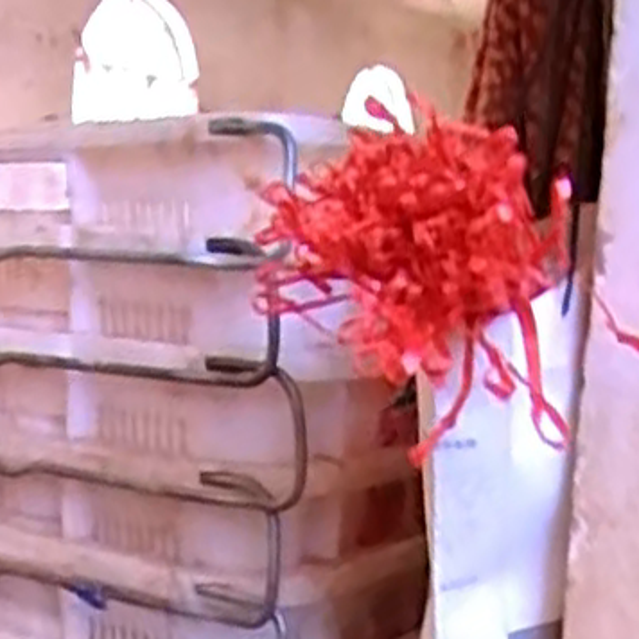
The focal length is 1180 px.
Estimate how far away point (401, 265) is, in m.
0.491
